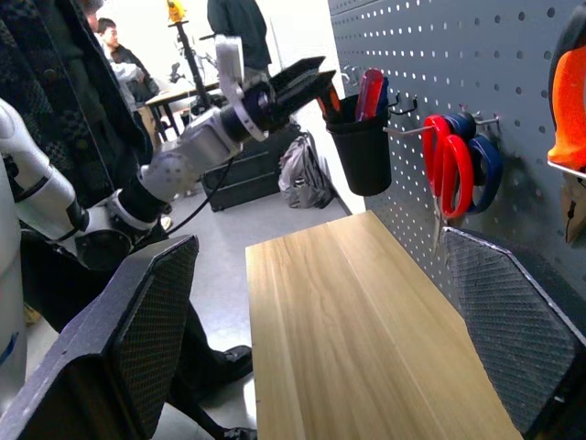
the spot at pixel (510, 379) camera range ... 0.074 metres
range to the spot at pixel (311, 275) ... 0.638 metres
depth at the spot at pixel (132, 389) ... 0.064 metres
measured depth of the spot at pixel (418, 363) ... 0.428 metres
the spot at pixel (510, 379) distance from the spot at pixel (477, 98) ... 0.298 metres
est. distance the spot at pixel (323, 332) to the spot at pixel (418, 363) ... 0.134 metres
